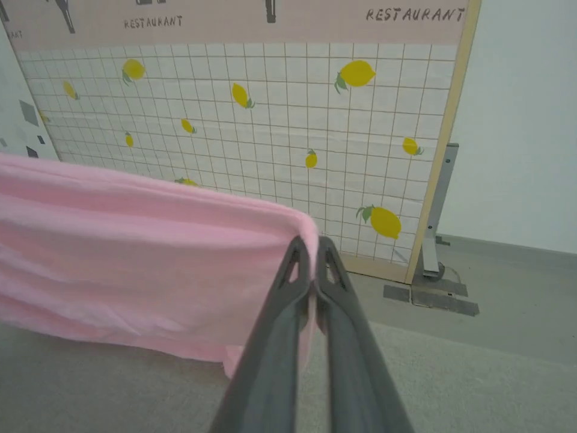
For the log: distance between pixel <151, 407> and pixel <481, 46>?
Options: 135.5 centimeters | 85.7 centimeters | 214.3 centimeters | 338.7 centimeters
85.7 centimeters
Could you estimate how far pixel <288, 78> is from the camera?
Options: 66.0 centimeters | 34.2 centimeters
66.0 centimeters
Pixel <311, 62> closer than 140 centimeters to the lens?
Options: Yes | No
Yes
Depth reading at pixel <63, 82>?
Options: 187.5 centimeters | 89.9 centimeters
89.9 centimeters
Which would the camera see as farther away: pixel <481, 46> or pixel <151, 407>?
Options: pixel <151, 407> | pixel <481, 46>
pixel <481, 46>
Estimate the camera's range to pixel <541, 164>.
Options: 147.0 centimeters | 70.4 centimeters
70.4 centimeters
